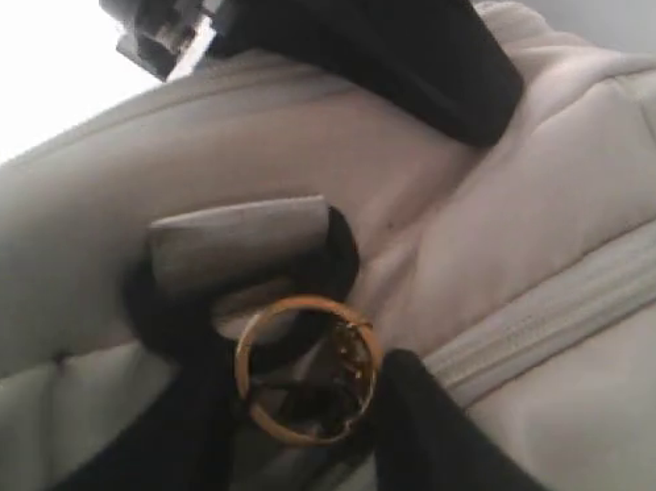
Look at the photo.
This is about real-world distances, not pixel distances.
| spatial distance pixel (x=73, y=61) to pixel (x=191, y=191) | 0.36 metres |
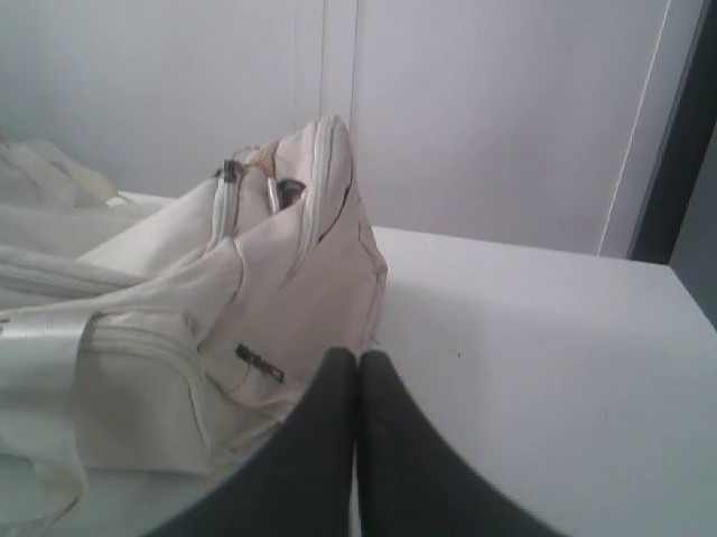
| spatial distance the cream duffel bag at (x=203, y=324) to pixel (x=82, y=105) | 1.16 metres |
